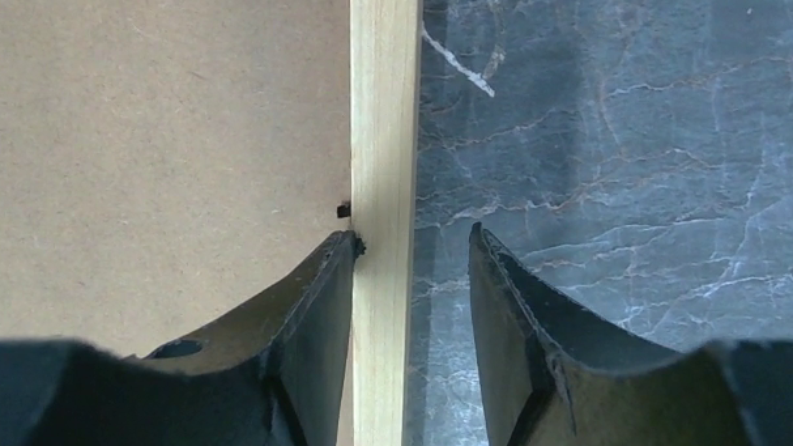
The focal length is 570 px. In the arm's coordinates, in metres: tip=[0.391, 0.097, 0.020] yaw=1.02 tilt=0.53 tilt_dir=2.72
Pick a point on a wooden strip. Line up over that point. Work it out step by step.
Wooden strip: at (389, 4)
Spot straight below the gripper: (411, 235)
Gap right in the picture ≈ -0.005 m
Gap up in the picture ≈ 0.059 m
Picture right, in the arm's axes = (cos(yaw), sin(yaw)) = (cos(1.02), sin(1.02)) = (0.523, 0.852)
Picture up, in the arm's axes = (-sin(yaw), cos(yaw)) = (-0.852, 0.523)
Move = gap right × picture right + gap up × picture up = -0.005 × (0.523, 0.852) + 0.059 × (-0.852, 0.523) = (-0.053, 0.027) m
Target = tip + move = (0.391, 0.097) + (-0.053, 0.027) = (0.338, 0.124) m
Length of the move = √((-0.053)² + 0.027²) = 0.059 m
Lined up before the move (within 0.02 m)? 0.059 ≥ 0.02, so no
